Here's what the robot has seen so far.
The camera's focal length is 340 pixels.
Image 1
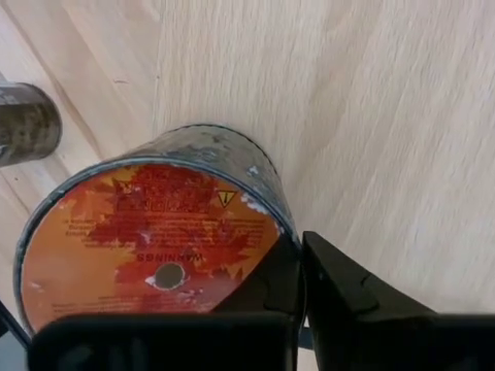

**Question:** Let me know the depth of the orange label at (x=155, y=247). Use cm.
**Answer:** Roughly 10.6 centimeters

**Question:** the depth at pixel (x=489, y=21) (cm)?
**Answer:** Roughly 13.6 centimeters

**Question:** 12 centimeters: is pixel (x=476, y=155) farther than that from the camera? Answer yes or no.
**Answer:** Yes

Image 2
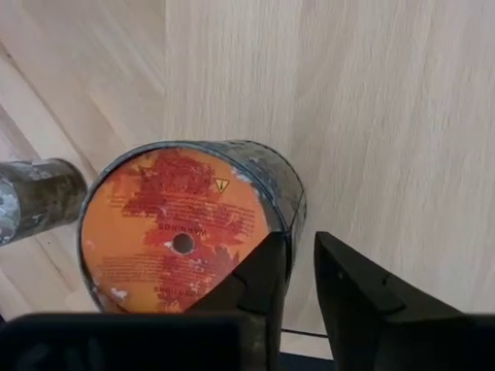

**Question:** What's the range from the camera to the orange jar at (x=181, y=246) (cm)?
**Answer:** Roughly 12.0 centimeters

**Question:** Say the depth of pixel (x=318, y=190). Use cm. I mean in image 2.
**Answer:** Roughly 19.3 centimeters

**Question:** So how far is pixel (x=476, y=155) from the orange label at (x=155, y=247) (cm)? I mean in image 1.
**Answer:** Roughly 14.8 centimeters

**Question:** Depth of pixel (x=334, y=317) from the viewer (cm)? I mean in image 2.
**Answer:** Roughly 8.2 centimeters

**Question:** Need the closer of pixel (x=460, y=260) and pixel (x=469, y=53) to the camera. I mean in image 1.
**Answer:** Pixel (x=469, y=53)

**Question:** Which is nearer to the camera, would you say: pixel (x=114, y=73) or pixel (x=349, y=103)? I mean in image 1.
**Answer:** Pixel (x=349, y=103)

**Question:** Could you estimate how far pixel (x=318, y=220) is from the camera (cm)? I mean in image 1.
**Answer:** Roughly 17.2 centimeters

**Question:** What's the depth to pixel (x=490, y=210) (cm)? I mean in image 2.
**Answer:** Roughly 17.3 centimeters

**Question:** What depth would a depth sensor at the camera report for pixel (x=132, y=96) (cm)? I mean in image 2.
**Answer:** Roughly 36.4 centimeters

